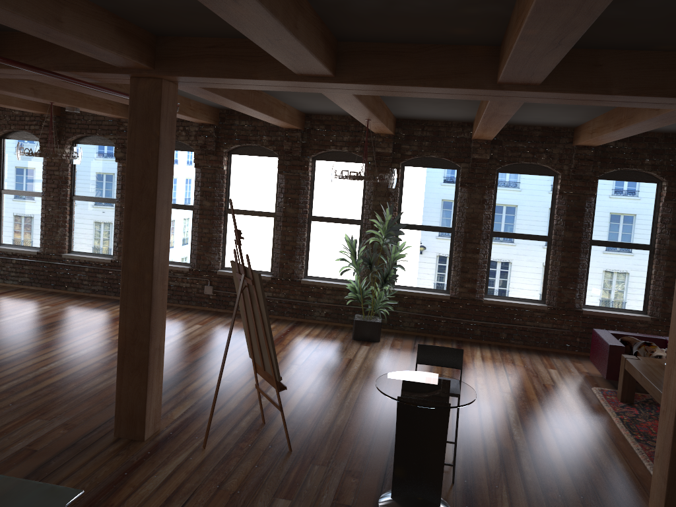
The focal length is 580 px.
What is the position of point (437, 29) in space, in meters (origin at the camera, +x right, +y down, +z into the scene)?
(0.65, -1.29, 3.83)

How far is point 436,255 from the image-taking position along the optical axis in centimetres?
937

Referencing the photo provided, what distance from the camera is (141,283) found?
16.2 feet

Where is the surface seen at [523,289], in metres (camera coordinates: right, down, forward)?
(2.91, 0.99, 9.15)

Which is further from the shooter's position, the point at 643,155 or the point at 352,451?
the point at 643,155

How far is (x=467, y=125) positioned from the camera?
8.94 m

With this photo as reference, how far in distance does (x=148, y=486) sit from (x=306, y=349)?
3887mm

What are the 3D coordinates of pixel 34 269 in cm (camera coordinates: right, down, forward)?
(-548, 77, 1056)

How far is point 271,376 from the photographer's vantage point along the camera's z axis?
5.05 m

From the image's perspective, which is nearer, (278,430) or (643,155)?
(278,430)

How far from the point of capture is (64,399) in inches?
228

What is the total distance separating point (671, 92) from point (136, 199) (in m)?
4.11

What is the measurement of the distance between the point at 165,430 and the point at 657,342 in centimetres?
630

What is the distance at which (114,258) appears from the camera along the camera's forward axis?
33.8ft

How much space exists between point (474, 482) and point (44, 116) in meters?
9.08

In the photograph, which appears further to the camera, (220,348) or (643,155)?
(643,155)

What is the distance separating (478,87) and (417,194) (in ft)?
17.1

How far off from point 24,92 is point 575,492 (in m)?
7.44

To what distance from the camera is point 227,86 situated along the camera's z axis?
495 centimetres

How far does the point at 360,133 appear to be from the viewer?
365 inches

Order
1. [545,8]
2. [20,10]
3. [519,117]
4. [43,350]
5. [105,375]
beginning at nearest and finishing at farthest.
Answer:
[545,8] → [20,10] → [105,375] → [43,350] → [519,117]

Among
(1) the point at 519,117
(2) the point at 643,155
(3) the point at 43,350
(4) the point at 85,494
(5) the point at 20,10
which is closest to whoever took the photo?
(5) the point at 20,10

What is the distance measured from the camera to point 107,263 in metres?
10.3
